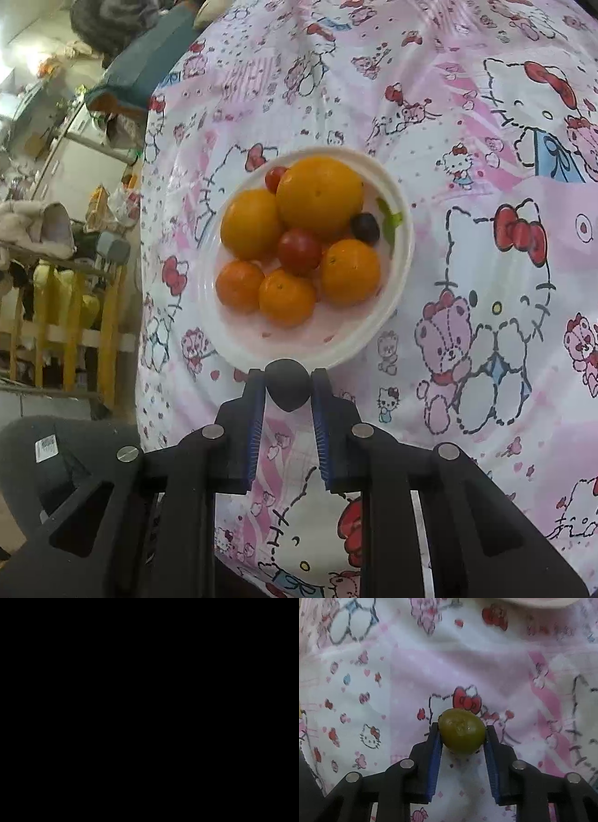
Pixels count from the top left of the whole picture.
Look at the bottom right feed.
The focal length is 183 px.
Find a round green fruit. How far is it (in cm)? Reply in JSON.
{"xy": [461, 735], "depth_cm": 10.5}
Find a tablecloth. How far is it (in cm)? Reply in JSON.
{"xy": [461, 659], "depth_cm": 14.9}
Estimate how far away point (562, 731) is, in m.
0.14
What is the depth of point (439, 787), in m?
0.12
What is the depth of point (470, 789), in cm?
11.8
